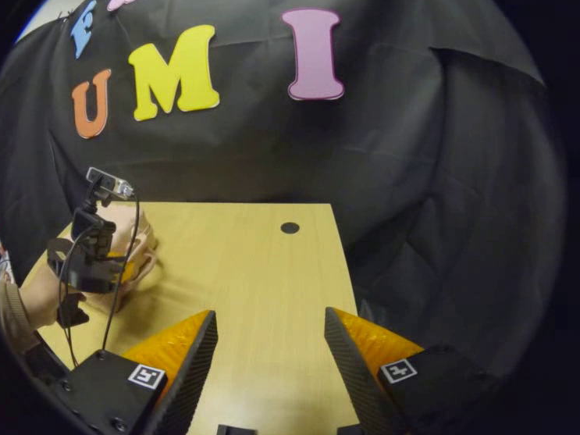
the point at (221, 294) observed depth (centimeters): 54.8
farther from viewpoint the point at (149, 279) vs the point at (307, 168): point at (307, 168)
depth at the point at (93, 83) (centimeters): 59.8
the point at (250, 164) depth value (centimeters): 80.3
